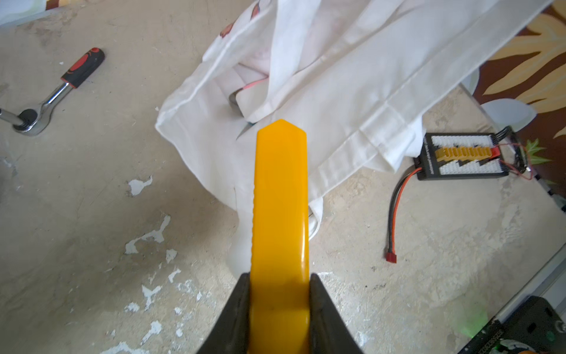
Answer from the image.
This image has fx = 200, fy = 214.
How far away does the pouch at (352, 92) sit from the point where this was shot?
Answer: 16.3 cm
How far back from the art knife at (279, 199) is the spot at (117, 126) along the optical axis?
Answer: 19.5 cm
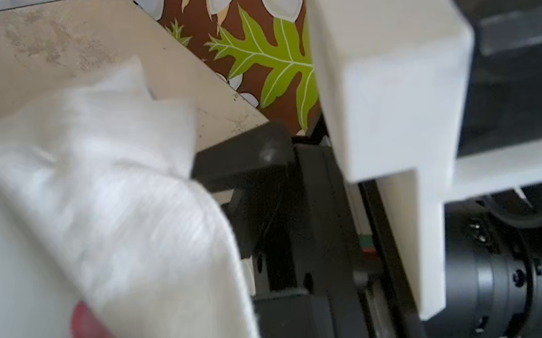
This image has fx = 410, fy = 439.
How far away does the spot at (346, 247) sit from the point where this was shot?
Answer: 12.2 cm
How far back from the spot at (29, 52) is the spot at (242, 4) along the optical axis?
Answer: 22.7 cm
